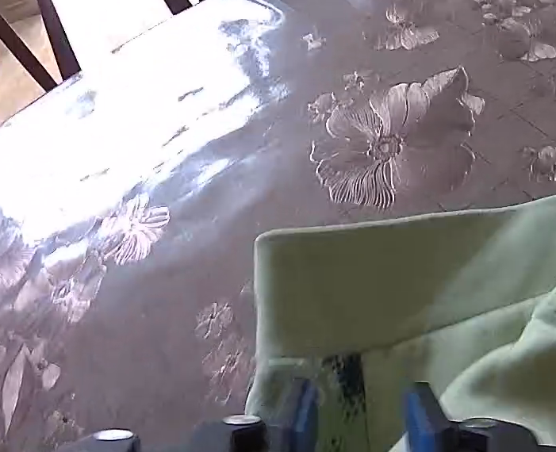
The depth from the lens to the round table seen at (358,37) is 0.358 m.
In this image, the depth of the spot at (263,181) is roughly 0.297 m.
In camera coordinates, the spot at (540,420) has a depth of 0.160 m.
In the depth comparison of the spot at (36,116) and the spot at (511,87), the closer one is the spot at (511,87).
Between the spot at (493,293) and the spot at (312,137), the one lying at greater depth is the spot at (312,137).
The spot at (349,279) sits 0.214 m from the camera.
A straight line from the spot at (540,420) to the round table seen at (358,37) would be 0.268 m long.
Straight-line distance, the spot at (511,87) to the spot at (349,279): 0.153 m.
